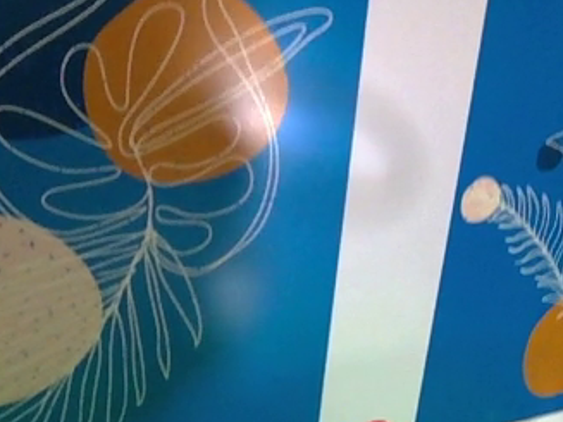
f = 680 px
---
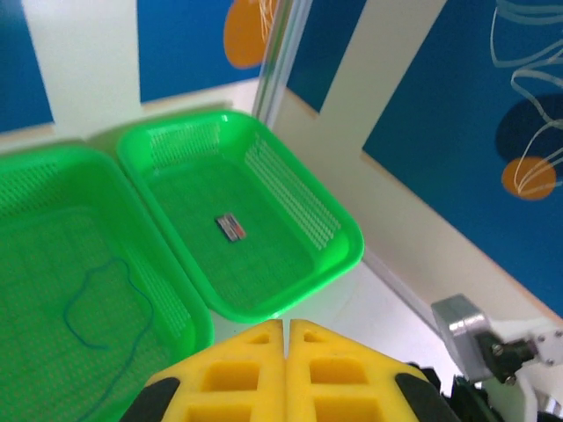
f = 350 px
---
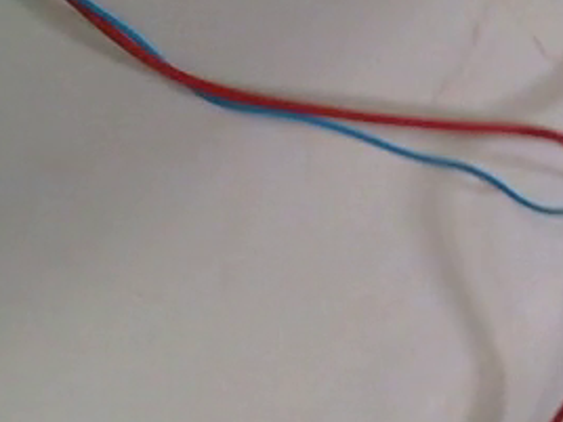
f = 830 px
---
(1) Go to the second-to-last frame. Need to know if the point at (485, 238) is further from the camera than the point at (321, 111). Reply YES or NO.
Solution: NO
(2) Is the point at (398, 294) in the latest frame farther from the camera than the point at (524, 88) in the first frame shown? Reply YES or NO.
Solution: NO
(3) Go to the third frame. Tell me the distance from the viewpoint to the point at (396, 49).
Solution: Approximately 9.1 in
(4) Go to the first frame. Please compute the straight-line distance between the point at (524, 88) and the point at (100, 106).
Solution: Approximately 15.9 in
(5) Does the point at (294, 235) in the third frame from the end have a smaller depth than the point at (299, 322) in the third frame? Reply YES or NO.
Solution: NO
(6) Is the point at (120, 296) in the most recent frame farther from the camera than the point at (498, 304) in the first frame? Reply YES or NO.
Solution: NO
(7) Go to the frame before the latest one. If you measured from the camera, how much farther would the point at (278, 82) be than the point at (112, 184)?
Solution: Approximately 8.2 in
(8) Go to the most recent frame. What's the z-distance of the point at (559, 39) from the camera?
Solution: Approximately 9.3 in
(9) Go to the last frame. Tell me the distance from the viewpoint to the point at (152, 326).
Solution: Approximately 9.2 in
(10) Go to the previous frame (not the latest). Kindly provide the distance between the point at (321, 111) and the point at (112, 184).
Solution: Approximately 15.5 in
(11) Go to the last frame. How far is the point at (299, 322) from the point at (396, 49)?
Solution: Approximately 3.2 in
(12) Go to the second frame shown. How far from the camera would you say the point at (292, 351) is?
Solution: Approximately 2.9 in
